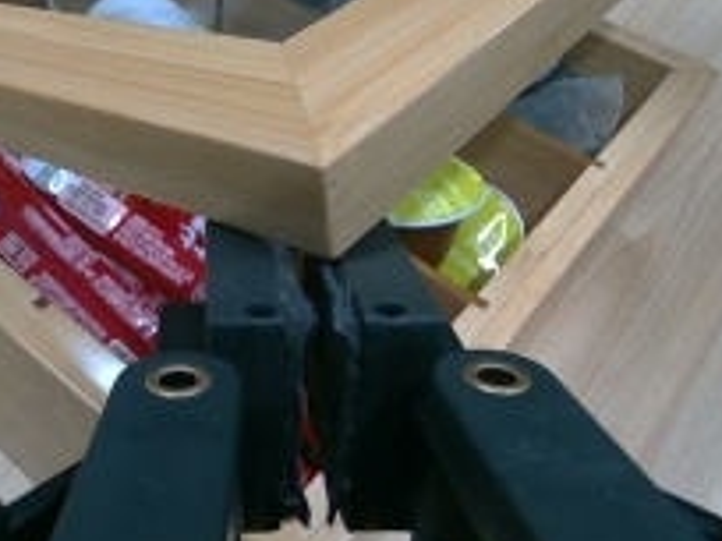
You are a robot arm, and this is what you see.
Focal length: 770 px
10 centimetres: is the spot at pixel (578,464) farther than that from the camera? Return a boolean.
false
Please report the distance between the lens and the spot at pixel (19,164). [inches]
About 7.5 inches.
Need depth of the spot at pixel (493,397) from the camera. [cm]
I'd estimate 7.6 centimetres.
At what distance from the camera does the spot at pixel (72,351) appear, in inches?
About 5.9 inches from the camera.
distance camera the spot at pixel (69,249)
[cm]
18.1 centimetres, roughly.
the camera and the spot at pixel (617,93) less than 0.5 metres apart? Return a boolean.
true
